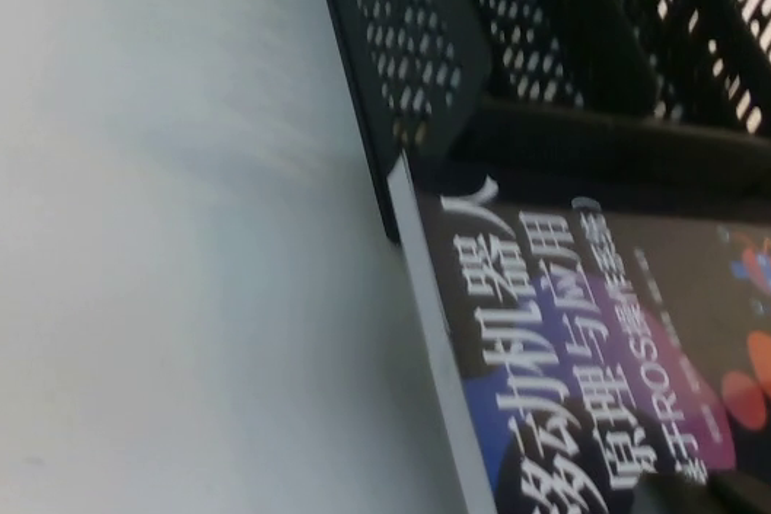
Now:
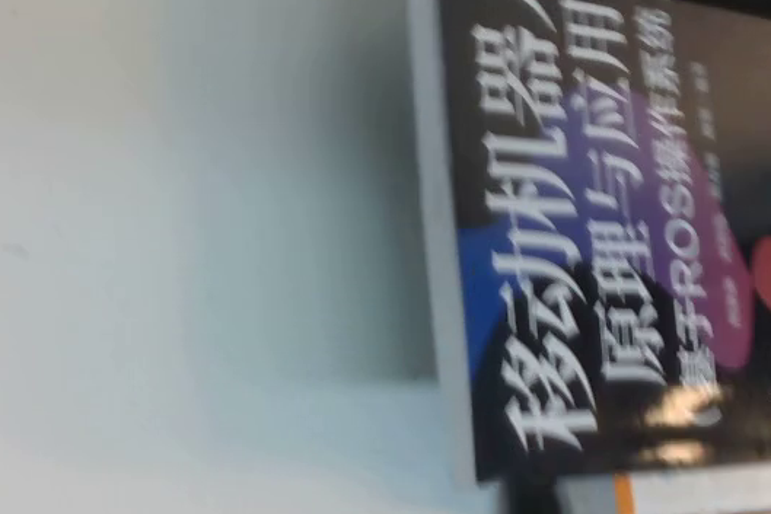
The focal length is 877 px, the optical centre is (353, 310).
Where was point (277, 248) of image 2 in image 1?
[275, 433]
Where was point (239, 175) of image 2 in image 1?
[234, 376]
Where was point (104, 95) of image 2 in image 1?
[110, 324]
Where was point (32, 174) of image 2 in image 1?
[51, 393]
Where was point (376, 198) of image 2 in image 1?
[359, 383]
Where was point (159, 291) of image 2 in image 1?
[170, 482]
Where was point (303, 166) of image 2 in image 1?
[290, 363]
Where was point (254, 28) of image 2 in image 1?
[235, 259]
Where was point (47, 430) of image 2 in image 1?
out of view
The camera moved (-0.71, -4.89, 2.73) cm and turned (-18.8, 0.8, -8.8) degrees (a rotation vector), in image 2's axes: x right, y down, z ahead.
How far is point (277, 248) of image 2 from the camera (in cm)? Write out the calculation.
In image 1: (275, 433)
Lens distortion: small
With the camera's turn undone = (275, 433) rotated by (18.8, -0.8, 8.8) degrees = (266, 129)
Disparity in y = 129 - 248 = -119 px
Pixels from centre = 129 - 310 = -181 px
Depth = (focal length * move down - pixels from centre * move ahead) / disparity = (877 * (-4.89) - (-181) * 2.73) / (-119) = (-4288.53 - (-494.13)) / (-119) = -3794.4 / (-119) = 31.9 cm
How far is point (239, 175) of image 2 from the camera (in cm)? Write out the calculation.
In image 1: (234, 376)
Lens distortion: small
With the camera's turn undone = (234, 376) rotated by (18.8, -0.8, 8.8) degrees = (231, 63)
Disparity in y = 63 - 175 = -112 px
Pixels from centre = 63 - 310 = -247 px
Depth = (focal length * move down - pixels from centre * move ahead) / disparity = (877 * (-4.89) - (-247) * 2.73) / (-112) = (-4288.53 - (-674.31)) / (-112) = -3614.22 / (-112) = 32.3 cm
